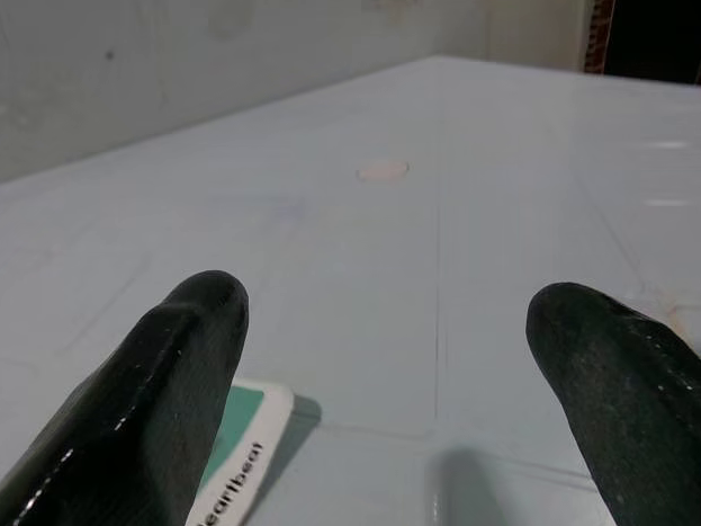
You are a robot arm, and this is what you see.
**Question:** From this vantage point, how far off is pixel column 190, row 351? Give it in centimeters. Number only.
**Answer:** 7.0

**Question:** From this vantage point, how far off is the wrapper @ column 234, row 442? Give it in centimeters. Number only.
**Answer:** 19.1

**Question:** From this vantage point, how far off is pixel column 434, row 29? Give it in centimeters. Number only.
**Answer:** 87.9

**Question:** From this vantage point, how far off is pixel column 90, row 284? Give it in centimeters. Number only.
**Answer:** 33.2

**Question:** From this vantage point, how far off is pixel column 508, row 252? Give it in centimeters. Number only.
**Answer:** 27.6

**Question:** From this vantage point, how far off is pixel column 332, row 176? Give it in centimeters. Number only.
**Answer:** 42.5

